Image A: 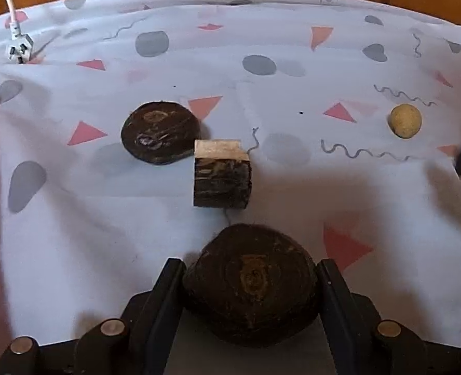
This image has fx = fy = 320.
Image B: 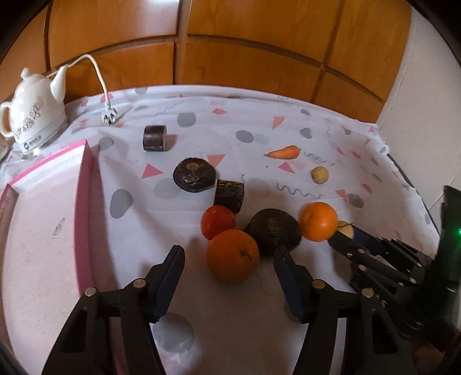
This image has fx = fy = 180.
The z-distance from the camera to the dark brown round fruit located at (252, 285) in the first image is 4.0 in.
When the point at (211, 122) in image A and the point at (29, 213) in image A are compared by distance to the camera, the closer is the point at (29, 213) in image A.
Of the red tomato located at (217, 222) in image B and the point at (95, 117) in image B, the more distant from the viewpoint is the point at (95, 117) in image B.
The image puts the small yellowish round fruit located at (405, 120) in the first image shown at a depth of 8.2 in.
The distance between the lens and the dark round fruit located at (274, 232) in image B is 5.6 in.
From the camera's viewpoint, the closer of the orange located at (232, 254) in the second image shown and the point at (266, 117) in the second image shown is the orange located at (232, 254) in the second image shown.
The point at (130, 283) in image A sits 4.8 in from the camera.
